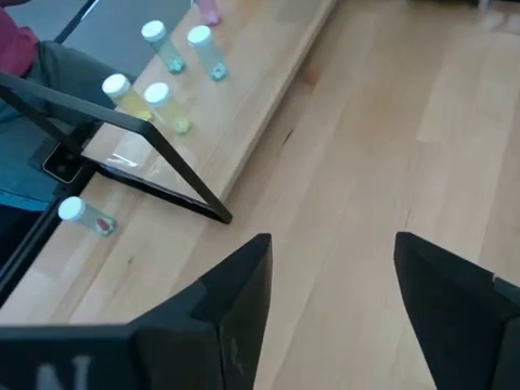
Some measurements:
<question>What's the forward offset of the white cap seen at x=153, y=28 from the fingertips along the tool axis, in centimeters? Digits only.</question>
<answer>34.2</answer>
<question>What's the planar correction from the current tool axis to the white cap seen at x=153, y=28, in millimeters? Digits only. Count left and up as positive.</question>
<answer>[181, 92]</answer>
